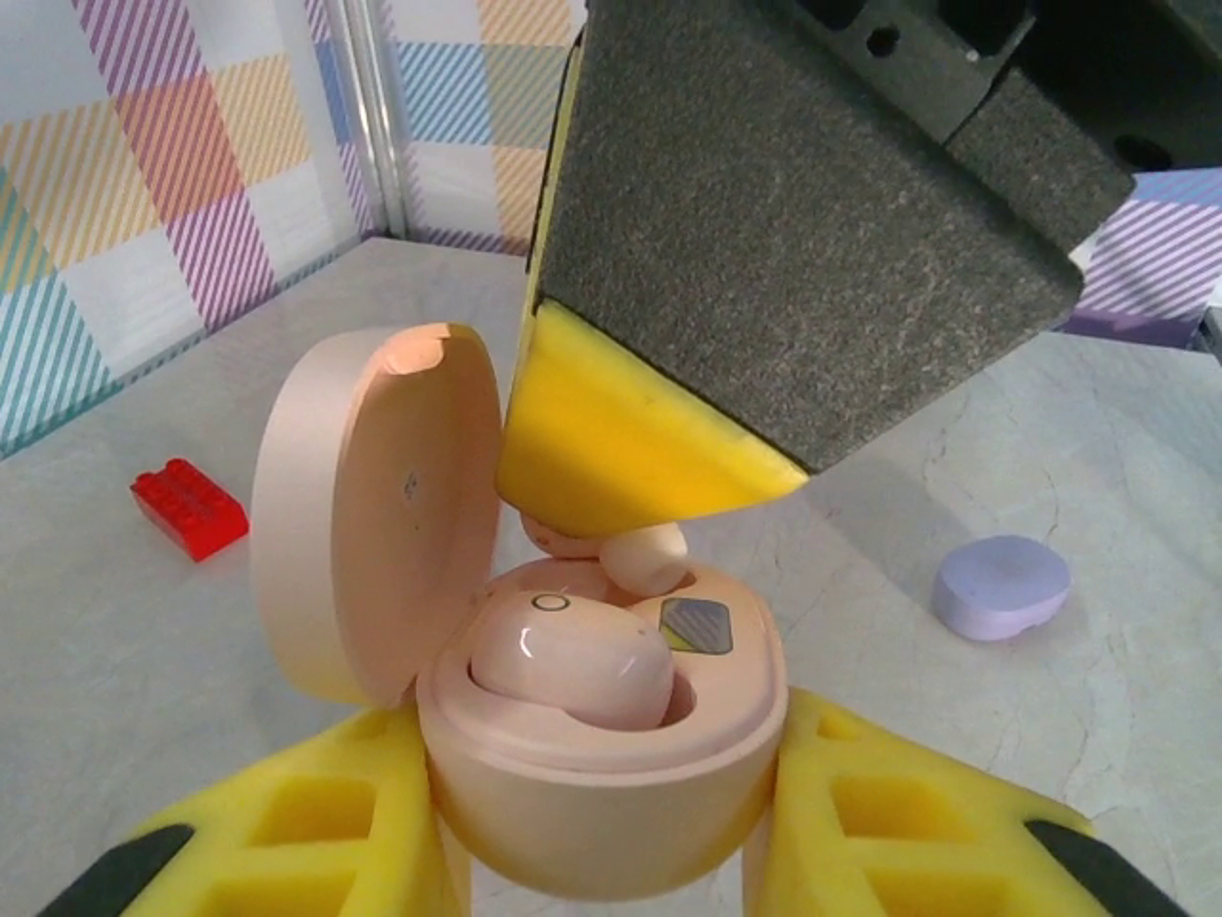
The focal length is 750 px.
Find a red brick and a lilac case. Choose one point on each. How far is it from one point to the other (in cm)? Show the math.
Red brick: at (188, 509), depth ≈ 38.5 cm
Lilac case: at (1001, 583), depth ≈ 32.2 cm
Gap in the image plane ≈ 38.7 cm
Depth gap = 38.5 − 32.2 = 6.3 cm
Straight-line distance = √(gap in the image plane² + depth gap²) = √(38.7² + 6.3²) = 39.2 cm
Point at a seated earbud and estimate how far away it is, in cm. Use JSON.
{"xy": [569, 660], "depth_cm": 7.2}
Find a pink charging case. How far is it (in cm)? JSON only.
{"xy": [596, 780], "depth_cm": 6.2}
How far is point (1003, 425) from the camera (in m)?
0.459
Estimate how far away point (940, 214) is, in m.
0.070
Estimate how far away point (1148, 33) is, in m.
0.064
